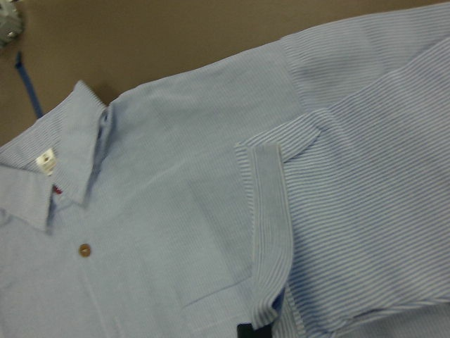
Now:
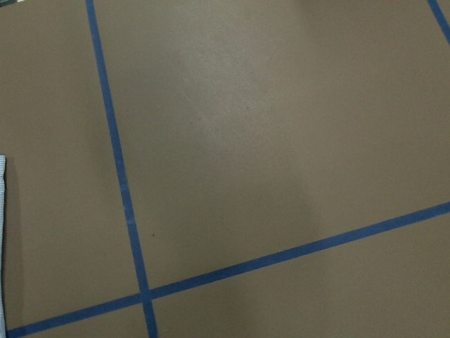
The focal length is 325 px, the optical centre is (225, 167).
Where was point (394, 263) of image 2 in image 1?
out of view
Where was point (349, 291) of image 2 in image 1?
out of view
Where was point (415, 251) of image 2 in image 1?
out of view
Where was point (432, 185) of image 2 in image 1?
out of view
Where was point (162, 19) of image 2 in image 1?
out of view
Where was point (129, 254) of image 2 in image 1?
out of view
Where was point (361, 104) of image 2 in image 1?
out of view
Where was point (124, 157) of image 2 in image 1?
out of view
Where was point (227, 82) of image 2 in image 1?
out of view
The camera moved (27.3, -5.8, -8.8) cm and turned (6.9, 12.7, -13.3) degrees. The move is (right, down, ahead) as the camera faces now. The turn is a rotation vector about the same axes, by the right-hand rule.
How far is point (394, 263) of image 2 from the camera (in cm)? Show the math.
Same point in image 1: out of view, so can't triangulate
Depth by eye ≈ 32.3 cm
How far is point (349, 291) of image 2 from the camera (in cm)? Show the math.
Same point in image 1: out of view, so can't triangulate
Depth by eye ≈ 32.0 cm
